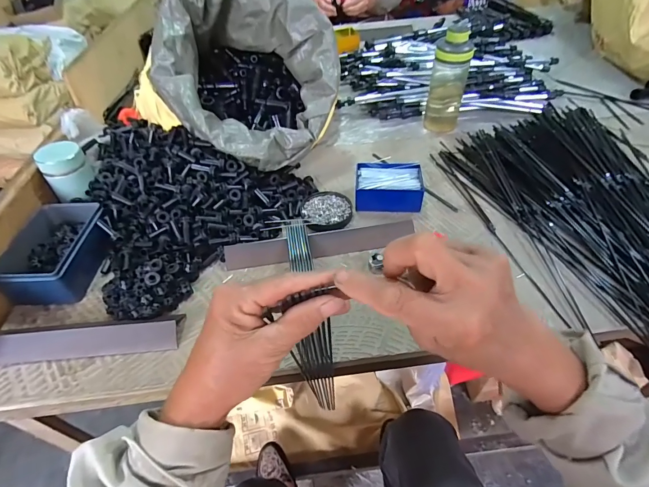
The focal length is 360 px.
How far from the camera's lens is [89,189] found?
610mm

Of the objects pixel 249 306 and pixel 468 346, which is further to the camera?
pixel 249 306

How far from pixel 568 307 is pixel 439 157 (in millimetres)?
368

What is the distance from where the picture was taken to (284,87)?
73.1 centimetres

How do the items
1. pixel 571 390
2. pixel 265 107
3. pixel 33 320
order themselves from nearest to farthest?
pixel 571 390, pixel 33 320, pixel 265 107

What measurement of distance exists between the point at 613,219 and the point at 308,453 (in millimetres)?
896

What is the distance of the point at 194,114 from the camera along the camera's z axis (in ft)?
1.888

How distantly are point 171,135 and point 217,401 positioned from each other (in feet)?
1.740

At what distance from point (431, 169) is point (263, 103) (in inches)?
13.77

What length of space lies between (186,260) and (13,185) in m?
0.283

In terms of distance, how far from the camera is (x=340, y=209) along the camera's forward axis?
60.3cm

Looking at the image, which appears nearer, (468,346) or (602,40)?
(468,346)

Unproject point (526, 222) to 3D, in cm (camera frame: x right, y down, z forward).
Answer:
(31.7, -3.4, 56.8)

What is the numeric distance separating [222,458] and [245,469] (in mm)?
891

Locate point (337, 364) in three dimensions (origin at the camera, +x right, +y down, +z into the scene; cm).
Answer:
(1.5, 14.1, 42.2)

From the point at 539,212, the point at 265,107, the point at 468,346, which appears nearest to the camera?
the point at 468,346

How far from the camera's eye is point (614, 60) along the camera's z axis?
1.021 meters

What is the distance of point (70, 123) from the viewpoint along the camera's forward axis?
639mm

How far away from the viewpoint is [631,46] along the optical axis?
97.1 centimetres

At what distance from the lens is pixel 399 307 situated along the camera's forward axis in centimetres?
20.0

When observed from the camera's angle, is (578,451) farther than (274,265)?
No

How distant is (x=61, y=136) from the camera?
659mm

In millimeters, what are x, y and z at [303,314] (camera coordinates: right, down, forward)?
(-14, 45, 230)
